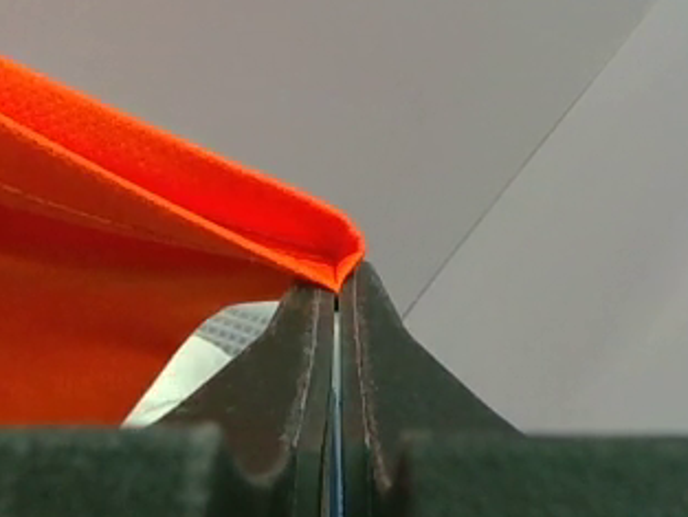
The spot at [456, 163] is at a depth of 72.2 cm.
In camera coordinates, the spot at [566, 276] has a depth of 60.7 cm.
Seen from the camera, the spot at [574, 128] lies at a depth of 66.0 cm.
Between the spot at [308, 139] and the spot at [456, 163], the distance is 12.5 cm.
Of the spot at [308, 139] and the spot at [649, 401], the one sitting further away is the spot at [308, 139].
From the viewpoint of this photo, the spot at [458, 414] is 8.5 cm away.
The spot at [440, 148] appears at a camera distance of 71.2 cm.
